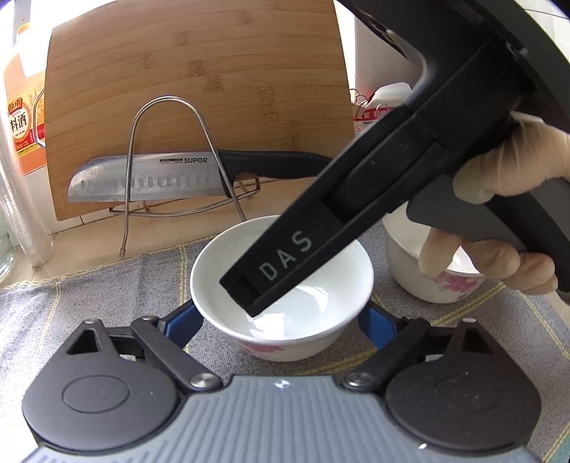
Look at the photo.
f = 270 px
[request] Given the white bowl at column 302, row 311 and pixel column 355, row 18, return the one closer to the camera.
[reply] the white bowl at column 302, row 311
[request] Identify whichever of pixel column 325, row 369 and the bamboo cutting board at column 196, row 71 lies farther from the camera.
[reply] the bamboo cutting board at column 196, row 71
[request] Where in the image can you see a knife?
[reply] column 143, row 178
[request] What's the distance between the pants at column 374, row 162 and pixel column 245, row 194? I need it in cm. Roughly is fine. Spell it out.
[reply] pants not visible
